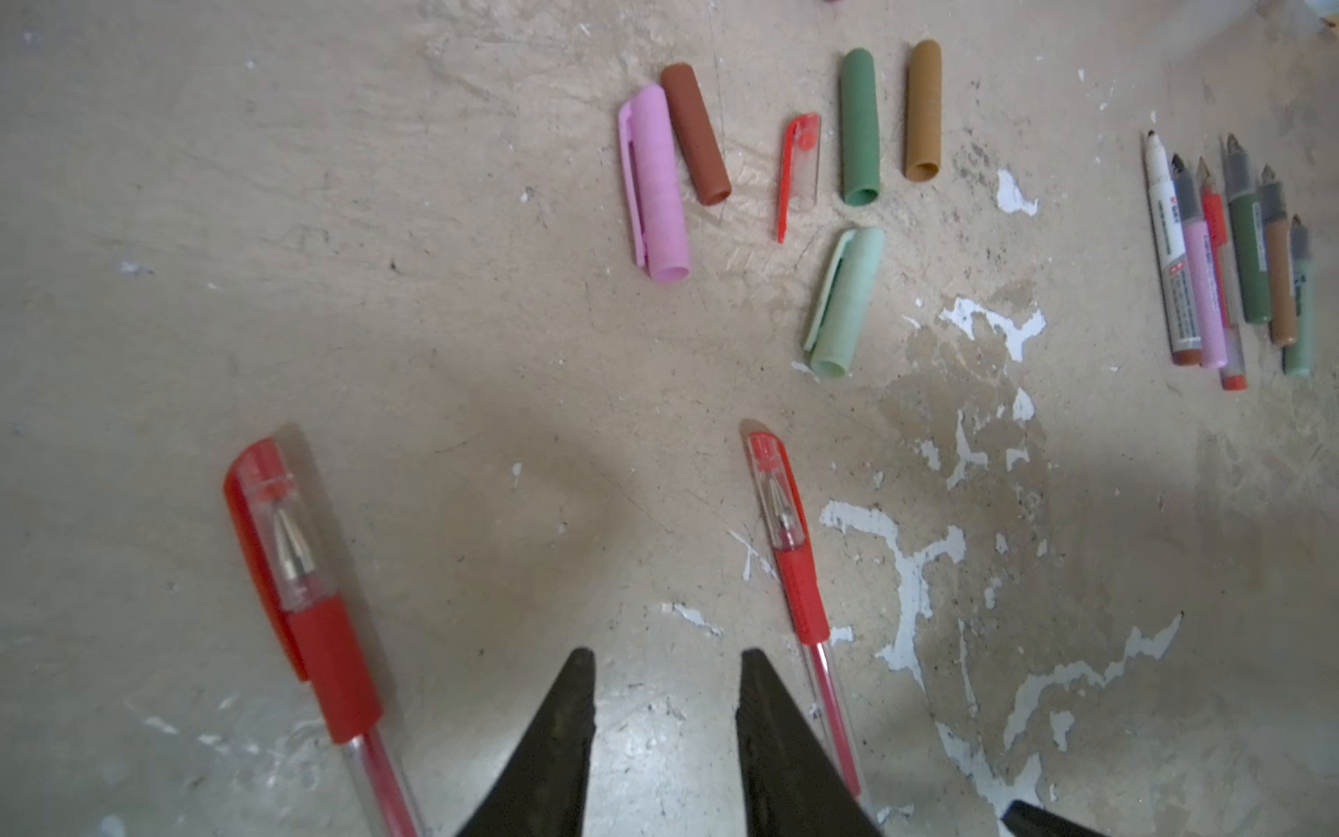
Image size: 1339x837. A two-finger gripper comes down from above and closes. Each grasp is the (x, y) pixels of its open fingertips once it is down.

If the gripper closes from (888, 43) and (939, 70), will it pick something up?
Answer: Yes

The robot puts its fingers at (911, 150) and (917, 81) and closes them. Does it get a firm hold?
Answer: No

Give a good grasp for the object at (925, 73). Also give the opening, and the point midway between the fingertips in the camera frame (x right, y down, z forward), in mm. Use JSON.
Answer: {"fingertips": [[916, 211], [916, 27]], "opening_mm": 85, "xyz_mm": [109, -121, 204]}

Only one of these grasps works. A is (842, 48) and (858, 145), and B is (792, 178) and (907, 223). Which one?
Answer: B

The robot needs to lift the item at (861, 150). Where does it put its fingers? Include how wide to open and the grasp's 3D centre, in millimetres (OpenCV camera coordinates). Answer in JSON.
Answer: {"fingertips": [[810, 78], [887, 114]], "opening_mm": 39, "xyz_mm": [75, -121, 190]}

